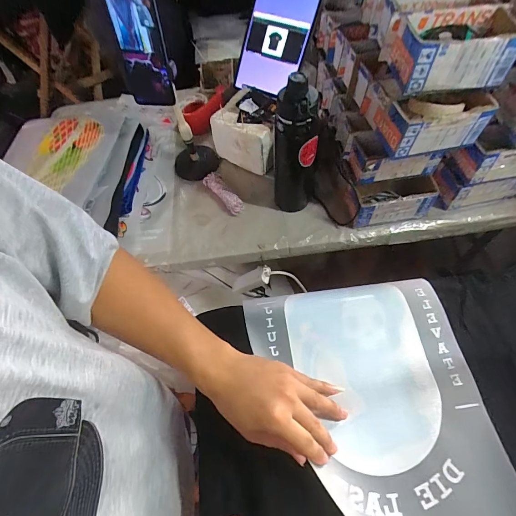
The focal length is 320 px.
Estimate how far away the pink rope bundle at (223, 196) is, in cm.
72.6
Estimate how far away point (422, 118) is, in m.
0.500
